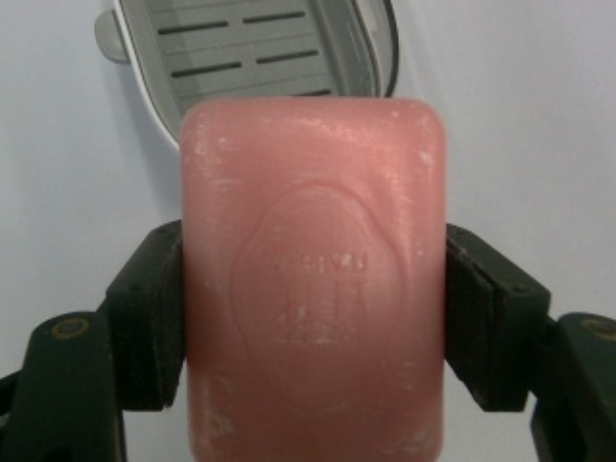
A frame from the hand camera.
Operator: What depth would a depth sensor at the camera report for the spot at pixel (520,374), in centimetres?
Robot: Roughly 7.5 cm from the viewpoint.
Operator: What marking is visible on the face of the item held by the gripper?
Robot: An embossed oval-like outline with faint characters
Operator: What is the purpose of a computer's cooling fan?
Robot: A cooling fan moves air through the computer to prevent its components from overheating.
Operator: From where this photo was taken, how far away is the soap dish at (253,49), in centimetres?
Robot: Its depth is about 18.5 cm.
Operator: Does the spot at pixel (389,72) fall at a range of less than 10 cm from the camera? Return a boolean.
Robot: false
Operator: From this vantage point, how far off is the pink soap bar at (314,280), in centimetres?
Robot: Roughly 7.8 cm.
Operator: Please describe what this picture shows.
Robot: A dark gripper holds a pink bar of soap above a white surface, with a grey slotted dish partly visible behind it.
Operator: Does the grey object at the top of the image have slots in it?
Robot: Yes, the grey object has several slots in it.
